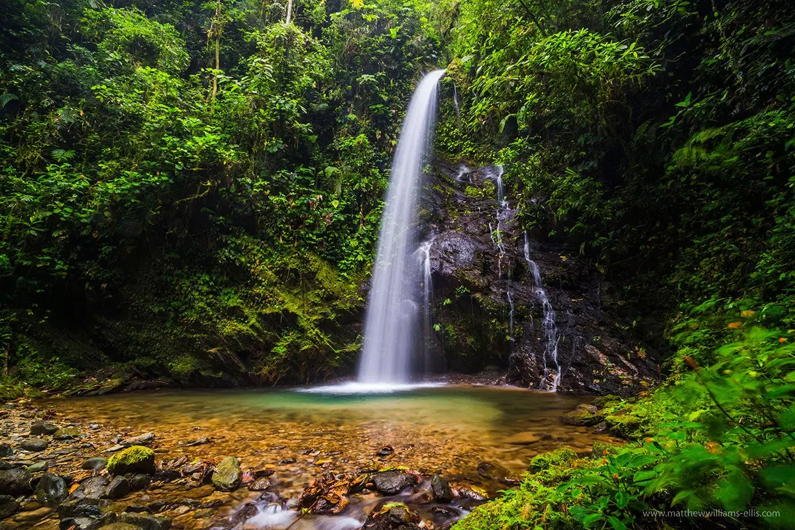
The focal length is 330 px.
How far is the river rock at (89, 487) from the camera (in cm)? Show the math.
Endpoints: (70, 493), (105, 494)
Actual span ~ 30.1 cm
Apparent span = sqrt((105 - 70)**2 + (494 - 493)**2) = 35 px
Depth = focal length * actual span / apparent span = 330 * 30.1 / 35 = 283.8 cm
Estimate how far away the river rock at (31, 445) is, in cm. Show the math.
Endpoints: (19, 445), (48, 445)
Actual span ~ 33.2 cm
Apparent span = 48 - 19 = 29 px
Depth = focal length * actual span / apparent span = 330 * 33.2 / 29 = 377.8 cm
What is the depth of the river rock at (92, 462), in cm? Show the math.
Endpoints: (82, 463), (107, 462)
Actual span ~ 25.5 cm
Apparent span = sqrt((107 - 82)**2 + (463 - 462)**2) = 25 px
Depth = focal length * actual span / apparent span = 330 * 25.5 / 25 = 336.6 cm
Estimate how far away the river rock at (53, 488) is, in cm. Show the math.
Endpoints: (34, 488), (68, 488)
Actual span ~ 28.9 cm
Apparent span = 68 - 34 = 34 px
Depth = focal length * actual span / apparent span = 330 * 28.9 / 34 = 280.5 cm
